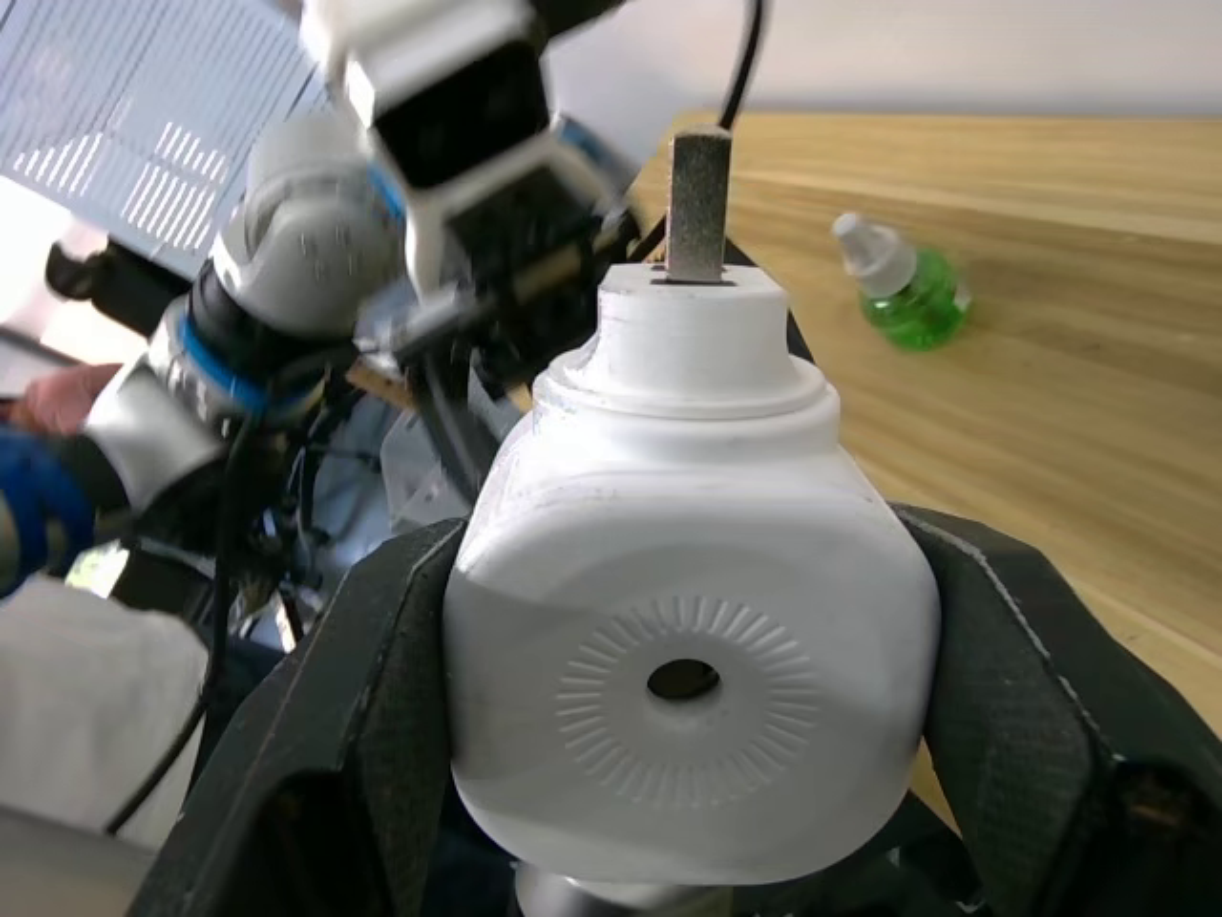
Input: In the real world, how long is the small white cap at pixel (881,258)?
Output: 0.045 metres
